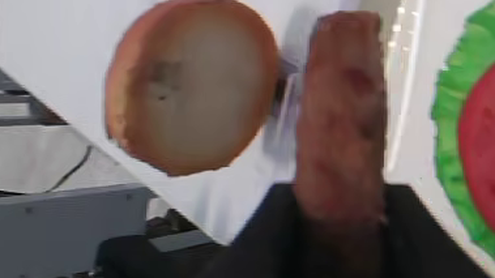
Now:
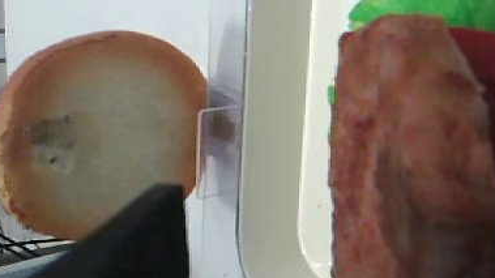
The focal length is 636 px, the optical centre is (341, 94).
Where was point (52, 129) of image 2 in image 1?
[166, 71]
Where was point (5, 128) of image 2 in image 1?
[133, 64]
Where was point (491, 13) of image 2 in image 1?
out of view
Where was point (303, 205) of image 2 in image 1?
hidden
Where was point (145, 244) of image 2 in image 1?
on the gripper
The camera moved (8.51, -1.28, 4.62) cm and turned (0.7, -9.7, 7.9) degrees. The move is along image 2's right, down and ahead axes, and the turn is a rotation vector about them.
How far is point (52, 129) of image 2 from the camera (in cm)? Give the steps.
In image 1: (166, 71)
Lens distortion: small
With the camera's turn undone = (166, 71) rotated by (-0.7, 9.7, -7.9) degrees = (276, 96)
Shift in x = 276 - 52 = 224 px
Pixels from centre = 276 - 341 = -65 px
Depth = (focal length × move right - pixels from centre × move ahead) / shift = (636 × 8.51 - (-65) × 4.62) / 224 = (5412.36 - (-300.3)) / 224 = 5712.66 / 224 = 25.5 cm
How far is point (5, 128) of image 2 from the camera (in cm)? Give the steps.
In image 1: (133, 64)
Lens distortion: small
With the camera's turn undone = (133, 64) rotated by (-0.7, 9.7, -7.9) degrees = (245, 93)
Shift in x = 245 - 5 = 240 px
Pixels from centre = 245 - 341 = -96 px
Depth = (focal length × move right - pixels from centre × move ahead) / shift = (636 × 8.51 - (-96) × 4.62) / 240 = (5412.36 - (-443.52)) / 240 = 5855.88 / 240 = 24.4 cm
